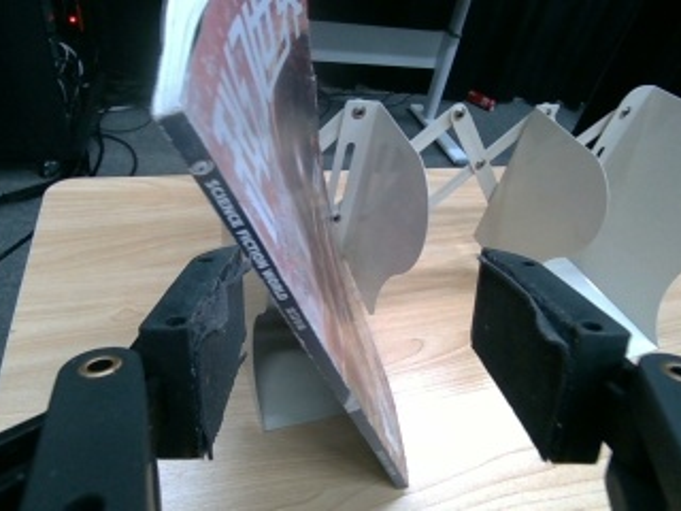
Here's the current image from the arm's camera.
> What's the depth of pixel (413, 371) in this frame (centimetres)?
34 centimetres
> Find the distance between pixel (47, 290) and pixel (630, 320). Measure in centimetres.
49 centimetres
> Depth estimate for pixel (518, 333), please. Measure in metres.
0.09 metres
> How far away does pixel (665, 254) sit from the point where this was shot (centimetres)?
39 centimetres
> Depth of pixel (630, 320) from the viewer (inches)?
17 inches
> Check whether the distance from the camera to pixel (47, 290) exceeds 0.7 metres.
no
